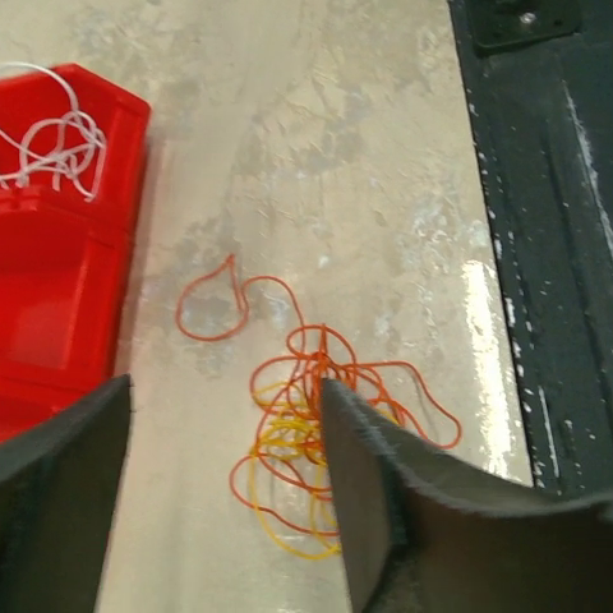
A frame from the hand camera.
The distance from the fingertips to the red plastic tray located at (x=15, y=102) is 36.6 cm.
